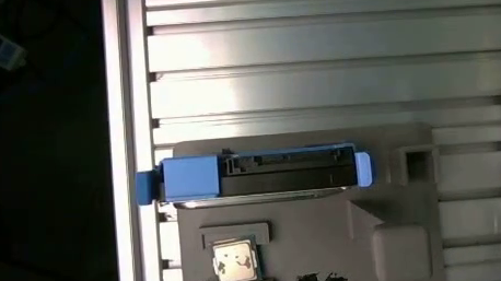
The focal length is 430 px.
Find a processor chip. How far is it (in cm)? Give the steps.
Position in the image: (233, 254)
Endpoints: (214, 264), (256, 258)
Size in the image = sqrt((256 - 214)^2 + (264 - 258)^2) = 42 px
Physical size ≈ 3.4 cm
Depth = focal length * physical size / size in the image = 430 * 3.4 / 42 = 34.8 cm
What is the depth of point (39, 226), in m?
1.18
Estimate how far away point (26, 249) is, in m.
1.18
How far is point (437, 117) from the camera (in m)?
0.37
